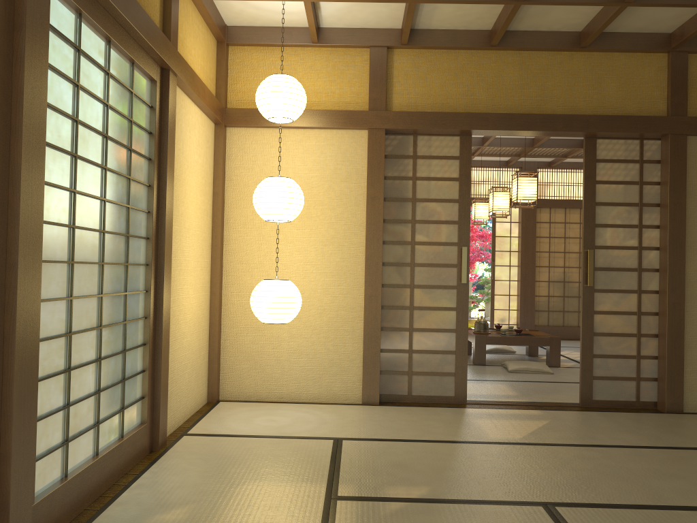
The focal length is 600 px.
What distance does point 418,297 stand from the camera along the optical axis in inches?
198

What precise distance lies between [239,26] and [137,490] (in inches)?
143

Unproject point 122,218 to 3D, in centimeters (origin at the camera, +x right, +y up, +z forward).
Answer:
(-115, 22, 306)

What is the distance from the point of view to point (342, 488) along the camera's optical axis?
294 cm

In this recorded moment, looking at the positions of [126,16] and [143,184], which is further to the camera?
[143,184]

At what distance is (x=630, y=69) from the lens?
4906 mm

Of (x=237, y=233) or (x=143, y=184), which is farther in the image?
(x=237, y=233)

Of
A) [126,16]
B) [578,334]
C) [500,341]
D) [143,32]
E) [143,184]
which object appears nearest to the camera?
[126,16]

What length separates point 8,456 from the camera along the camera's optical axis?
200 cm

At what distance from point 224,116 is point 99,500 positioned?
10.2 feet

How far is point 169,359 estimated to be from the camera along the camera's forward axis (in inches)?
151

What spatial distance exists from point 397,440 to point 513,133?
2.67 meters

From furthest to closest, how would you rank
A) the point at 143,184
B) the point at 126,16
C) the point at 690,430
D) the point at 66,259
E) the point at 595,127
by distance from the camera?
the point at 595,127, the point at 690,430, the point at 143,184, the point at 126,16, the point at 66,259

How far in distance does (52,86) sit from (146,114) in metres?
1.04

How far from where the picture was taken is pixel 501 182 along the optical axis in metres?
10.3

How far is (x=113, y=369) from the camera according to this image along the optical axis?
299 centimetres

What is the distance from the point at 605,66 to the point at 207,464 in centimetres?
425

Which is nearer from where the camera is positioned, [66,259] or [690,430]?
[66,259]

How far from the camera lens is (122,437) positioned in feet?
10.2

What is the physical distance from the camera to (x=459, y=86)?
4.93 metres

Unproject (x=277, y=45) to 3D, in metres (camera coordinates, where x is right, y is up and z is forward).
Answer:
(-0.58, 1.76, 4.94)

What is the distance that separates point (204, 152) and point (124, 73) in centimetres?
151

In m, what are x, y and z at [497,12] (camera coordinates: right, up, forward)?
(1.12, 1.87, 4.54)
